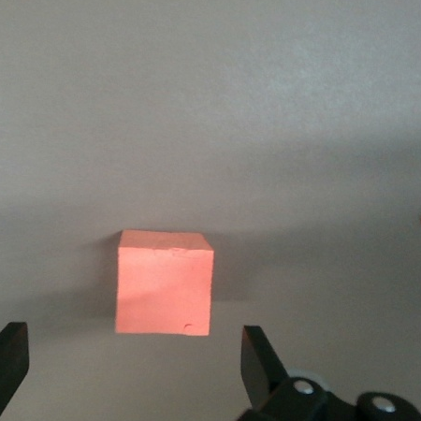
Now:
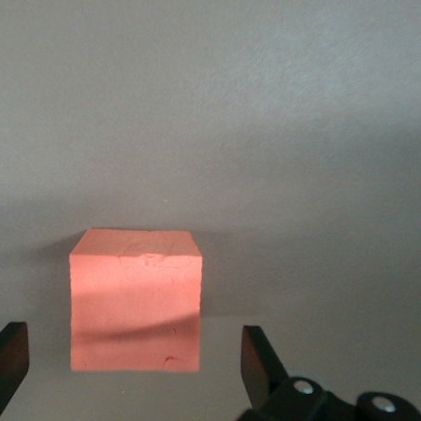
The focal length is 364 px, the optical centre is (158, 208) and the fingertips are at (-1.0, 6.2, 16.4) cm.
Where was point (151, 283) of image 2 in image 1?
[176, 269]
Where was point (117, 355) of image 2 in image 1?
[149, 321]
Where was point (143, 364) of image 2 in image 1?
[168, 329]
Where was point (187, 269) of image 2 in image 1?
[203, 260]
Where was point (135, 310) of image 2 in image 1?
[164, 289]
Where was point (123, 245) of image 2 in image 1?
[154, 241]
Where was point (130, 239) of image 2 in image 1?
[157, 237]
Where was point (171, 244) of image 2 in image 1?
[189, 242]
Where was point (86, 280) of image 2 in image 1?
[130, 266]
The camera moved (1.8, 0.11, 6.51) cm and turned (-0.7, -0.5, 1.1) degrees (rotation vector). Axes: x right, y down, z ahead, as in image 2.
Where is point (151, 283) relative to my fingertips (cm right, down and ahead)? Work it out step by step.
Match in image 1: (176, 269)
Lens distortion: small
With the camera's turn undone = (176, 269) rotated by (0.7, 0.5, -1.1) degrees = (180, 264)
Parallax in x = 180 − 151 = 29 px
Pixels from centre = 180 − 158 = 22 px
Depth = (focal length × move right − pixels from centre × move ahead) ÷ parallax = (364 × 1.8 − 22 × 6.51) ÷ 29 = (655.2 − 143.22) ÷ 29 = 511.98 ÷ 29 = 17.7 cm
Right of the camera = (x − centre x) × depth ÷ focal length = (151 − 158) × 17.7 ÷ 364 = -0.3 cm
Down from the camera = (y − centre y) × depth ÷ focal length = (283 − 208) × 17.7 ÷ 364 = 3.6 cm
From the fingertips = (right, down, depth) − fingertips = (-0.3, 3.6, 17.7) − (-1.0, 6.2, 16.4) = (0.7, -2.6, 1.3) cm
Between the fingers? no
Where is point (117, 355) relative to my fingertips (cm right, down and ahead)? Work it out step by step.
Match in image 1: (149, 321)
Lens distortion: small
With the camera's turn undone = (149, 321) rotated by (0.7, 0.5, -1.1) degrees = (154, 316)
Parallax in y = 316 − 355 = -39 px
Pixels from centre = 316 − 208 = 108 px
Depth = (focal length × move down − pixels from centre × move ahead) ÷ parallax = (364 × 0.11 − 108 × 6.51) ÷ (-39) = (40.04 − 703.08) ÷ (-39) = -663.04 ÷ (-39) = 17.0 cm
Right of the camera = (x − centre x) × depth ÷ focal length = (117 − 158) × 17.0 ÷ 364 = -1.9 cm
Down from the camera = (y − centre y) × depth ÷ focal length = (355 − 208) × 17.0 ÷ 364 = 6.9 cm
From the fingertips = (right, down, depth) − fingertips = (-1.9, 6.9, 17.0) − (-1.0, 6.2, 16.4) = (-0.9, 0.7, 0.6) cm
Between the fingers? maybe
